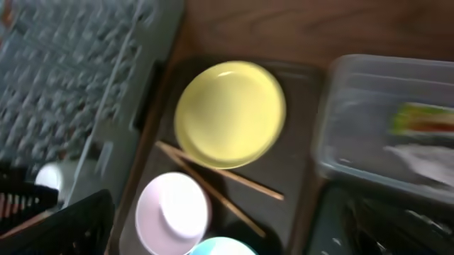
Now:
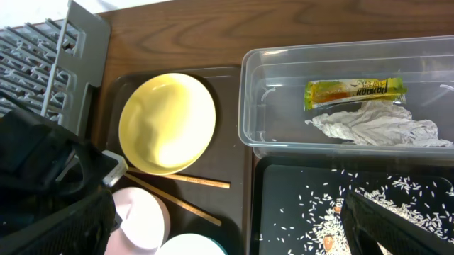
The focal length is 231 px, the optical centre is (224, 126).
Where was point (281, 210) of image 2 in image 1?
[337, 241]
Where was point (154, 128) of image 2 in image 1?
[214, 115]
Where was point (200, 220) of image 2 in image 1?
[243, 225]
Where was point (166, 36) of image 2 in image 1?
[241, 21]
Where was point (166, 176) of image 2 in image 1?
[216, 169]
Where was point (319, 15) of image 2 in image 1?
[433, 23]
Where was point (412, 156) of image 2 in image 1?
out of view
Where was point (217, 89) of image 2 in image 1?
[288, 89]
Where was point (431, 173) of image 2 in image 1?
out of view
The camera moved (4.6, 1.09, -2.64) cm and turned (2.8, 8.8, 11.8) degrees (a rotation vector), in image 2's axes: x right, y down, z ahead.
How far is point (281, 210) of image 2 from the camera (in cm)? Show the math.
Match in image 1: (337, 241)
Lens distortion: small
Corrected for the turn = (337, 241) rotated by (-2.8, -8.8, -11.8) degrees = (319, 226)
Shift in x = 319 - 281 = 38 px
Pixels from centre = 319 - 224 = 95 px
Depth = (focal length * move right - pixels from centre * move ahead) / shift = (231 * 4.6 - 95 * (-2.64)) / 38 = (1062.6 - (-250.8)) / 38 = 1313.4 / 38 = 34.6 cm
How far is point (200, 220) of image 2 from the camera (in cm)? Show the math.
Match in image 1: (243, 225)
Lens distortion: small
Corrected for the turn = (243, 225) rotated by (-2.8, -8.8, -11.8) degrees = (229, 235)
Shift in x = 229 - 200 = 29 px
Pixels from centre = 229 - 224 = 5 px
Depth = (focal length * move right - pixels from centre * move ahead) / shift = (231 * 4.6 - 5 * (-2.64)) / 29 = (1062.6 - (-13.2)) / 29 = 1075.8 / 29 = 37.1 cm
